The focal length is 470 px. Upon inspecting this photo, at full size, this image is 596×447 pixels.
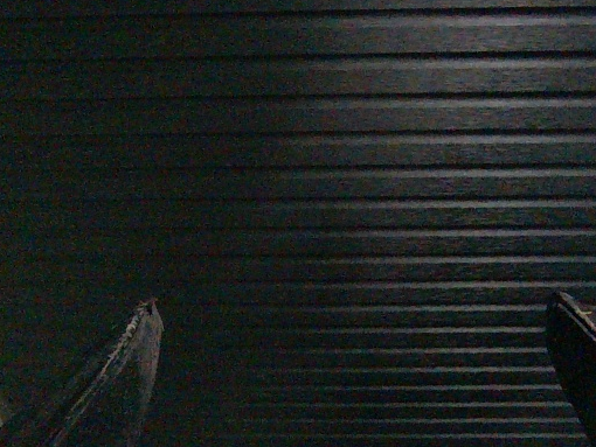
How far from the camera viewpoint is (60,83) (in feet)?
0.901

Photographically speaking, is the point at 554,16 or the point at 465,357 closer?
the point at 554,16

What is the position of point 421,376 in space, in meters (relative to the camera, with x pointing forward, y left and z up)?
(0.388, -0.101, -0.127)

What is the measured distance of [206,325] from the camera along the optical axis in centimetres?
36.0

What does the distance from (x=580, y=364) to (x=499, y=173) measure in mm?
231

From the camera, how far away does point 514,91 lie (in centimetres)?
27.0

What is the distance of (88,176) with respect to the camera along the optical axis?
0.990ft

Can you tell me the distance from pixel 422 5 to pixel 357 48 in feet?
0.130

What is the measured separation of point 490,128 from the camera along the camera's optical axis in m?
0.284

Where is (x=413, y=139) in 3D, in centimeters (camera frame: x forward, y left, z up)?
(28.4, -7.0, 5.1)

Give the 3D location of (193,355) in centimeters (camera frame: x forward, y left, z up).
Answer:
(37.5, 8.3, -10.4)

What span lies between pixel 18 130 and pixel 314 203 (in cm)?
18.9

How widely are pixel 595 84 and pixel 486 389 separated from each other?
252 mm

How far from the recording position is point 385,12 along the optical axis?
245mm

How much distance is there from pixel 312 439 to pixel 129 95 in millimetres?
330

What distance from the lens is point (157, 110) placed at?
276mm

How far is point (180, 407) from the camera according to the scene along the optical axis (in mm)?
419

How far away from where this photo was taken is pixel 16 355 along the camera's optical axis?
368 millimetres

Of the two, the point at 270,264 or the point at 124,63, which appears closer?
the point at 124,63

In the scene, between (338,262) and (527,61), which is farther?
(338,262)

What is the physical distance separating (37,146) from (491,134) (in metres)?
0.281
